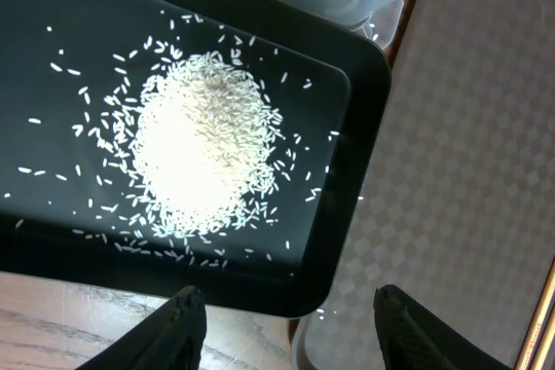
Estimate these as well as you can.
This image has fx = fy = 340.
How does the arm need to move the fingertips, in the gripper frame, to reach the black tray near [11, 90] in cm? left 16.6 centimeters, then up 3.6 centimeters, then forward 13.3 centimeters
